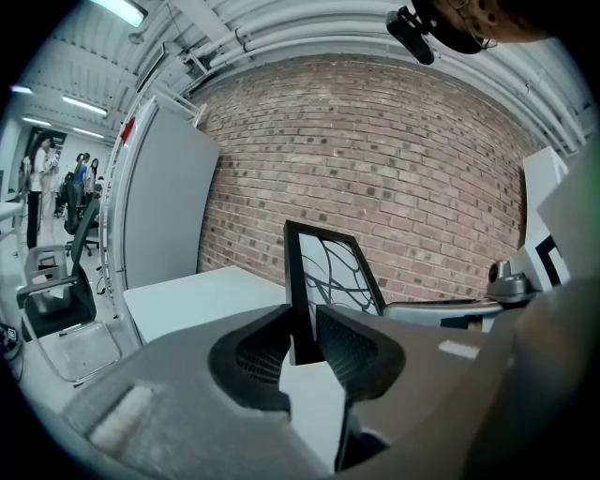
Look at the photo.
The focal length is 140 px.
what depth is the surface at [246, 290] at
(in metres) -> 0.584 m
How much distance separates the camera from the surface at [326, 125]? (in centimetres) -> 65.7 cm
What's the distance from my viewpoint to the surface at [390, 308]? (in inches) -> 4.3 in
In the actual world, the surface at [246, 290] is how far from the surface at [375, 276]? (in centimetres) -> 59.6 cm
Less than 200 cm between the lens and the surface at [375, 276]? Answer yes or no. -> yes
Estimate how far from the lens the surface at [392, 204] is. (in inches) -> 22.9 in
